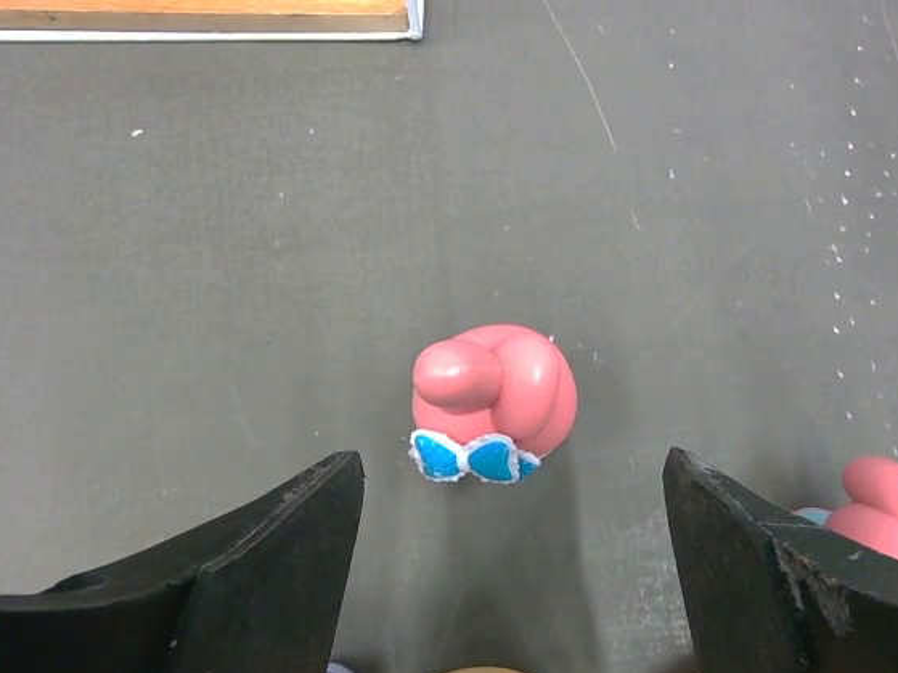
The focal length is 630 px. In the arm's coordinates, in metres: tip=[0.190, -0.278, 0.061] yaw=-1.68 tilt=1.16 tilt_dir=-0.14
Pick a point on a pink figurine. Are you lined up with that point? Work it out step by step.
Pink figurine: at (492, 386)
Spot straight below the gripper: (510, 467)
Offset right in the image ≈ -0.004 m
Offset up in the image ≈ 0.016 m
Image right, in the arm's axes = (cos(yaw), sin(yaw)) = (cos(-1.68), sin(-1.68)) = (-0.109, -0.994)
Image up, in the arm's axes = (-sin(yaw), cos(yaw)) = (0.994, -0.109)
Move = offset right * image right + offset up * image up = -0.004 * (-0.109, -0.994) + 0.016 * (0.994, -0.109) = (0.016, 0.002) m
Goal = tip + move = (0.190, -0.278) + (0.016, 0.002) = (0.206, -0.276) m
Distance to move = sqrt(0.016^2 + 0.002^2) = 0.016 m
Lined up (within 0.02 m)? 0.016 < 0.02, so yes
